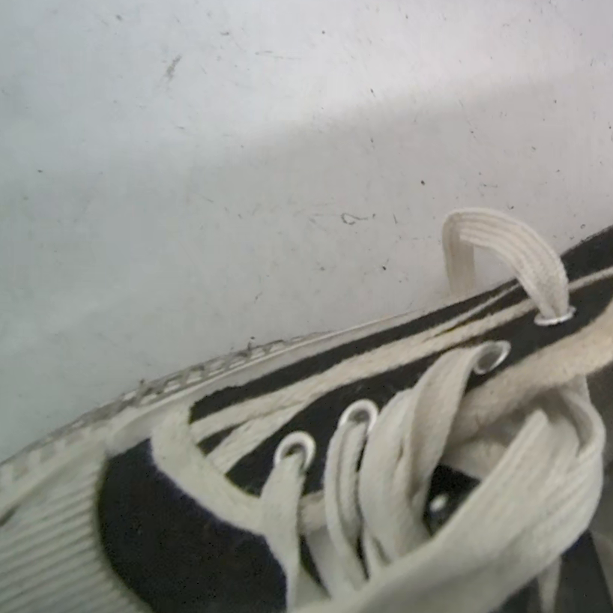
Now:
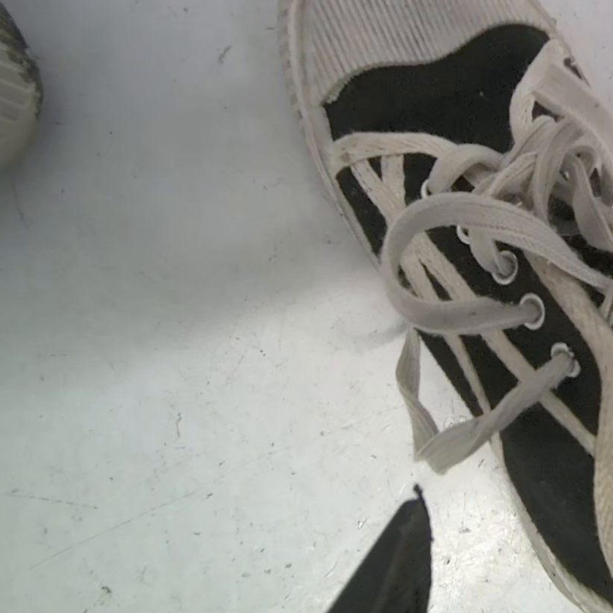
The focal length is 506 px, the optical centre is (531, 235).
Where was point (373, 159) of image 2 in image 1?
moved
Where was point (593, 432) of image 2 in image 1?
moved
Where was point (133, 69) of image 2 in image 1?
[58, 92]
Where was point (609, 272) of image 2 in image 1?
moved
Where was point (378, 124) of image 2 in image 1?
moved
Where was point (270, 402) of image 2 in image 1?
hidden
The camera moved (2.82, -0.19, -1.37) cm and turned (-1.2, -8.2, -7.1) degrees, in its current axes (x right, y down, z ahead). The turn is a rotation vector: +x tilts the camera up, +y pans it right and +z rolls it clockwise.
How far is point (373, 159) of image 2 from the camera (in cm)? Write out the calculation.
Same point in image 1: it moved, so can't triangulate
Depth by eye ≈ 14.7 cm
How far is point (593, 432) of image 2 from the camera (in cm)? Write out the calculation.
Same point in image 1: it moved, so can't triangulate
Depth by eye ≈ 12.8 cm
